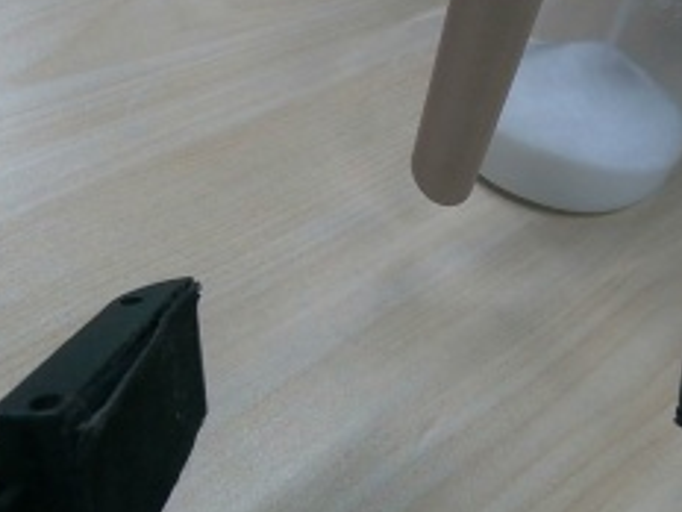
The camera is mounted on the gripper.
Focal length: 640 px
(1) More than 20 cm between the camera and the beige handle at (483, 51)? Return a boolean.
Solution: False
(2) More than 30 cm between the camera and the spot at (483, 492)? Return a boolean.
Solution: False
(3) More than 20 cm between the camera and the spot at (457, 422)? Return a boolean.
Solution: False
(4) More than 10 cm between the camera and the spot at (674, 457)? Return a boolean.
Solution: True
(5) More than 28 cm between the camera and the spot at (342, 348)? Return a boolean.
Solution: False
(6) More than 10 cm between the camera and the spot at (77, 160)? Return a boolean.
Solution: True
